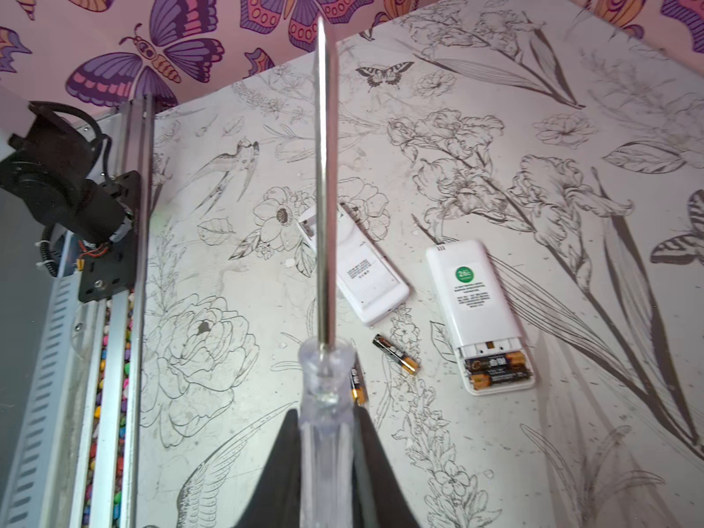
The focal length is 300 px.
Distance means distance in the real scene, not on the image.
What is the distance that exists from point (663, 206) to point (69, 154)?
2.002 ft

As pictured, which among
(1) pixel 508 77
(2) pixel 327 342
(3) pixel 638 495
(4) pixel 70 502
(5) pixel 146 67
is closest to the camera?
(2) pixel 327 342

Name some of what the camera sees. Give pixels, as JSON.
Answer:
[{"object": "clear-handled screwdriver", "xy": [324, 388]}]

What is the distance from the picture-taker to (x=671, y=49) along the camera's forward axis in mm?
431

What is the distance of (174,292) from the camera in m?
0.34

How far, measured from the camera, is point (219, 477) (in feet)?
0.82

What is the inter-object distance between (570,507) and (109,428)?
0.39 metres

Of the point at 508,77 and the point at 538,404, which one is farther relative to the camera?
the point at 508,77

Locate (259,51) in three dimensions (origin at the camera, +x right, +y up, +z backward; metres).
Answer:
(-0.184, 0.392, -0.562)

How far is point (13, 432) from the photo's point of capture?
0.913 feet

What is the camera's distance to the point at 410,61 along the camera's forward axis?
1.566 ft

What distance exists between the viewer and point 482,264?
0.954 feet

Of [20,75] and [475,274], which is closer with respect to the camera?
[475,274]

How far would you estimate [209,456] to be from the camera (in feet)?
0.84

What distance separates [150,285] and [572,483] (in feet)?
1.44

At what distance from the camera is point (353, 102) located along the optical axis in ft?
1.48

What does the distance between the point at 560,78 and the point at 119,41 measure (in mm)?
687

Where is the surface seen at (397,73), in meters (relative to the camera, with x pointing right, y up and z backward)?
(0.069, 0.279, -0.468)
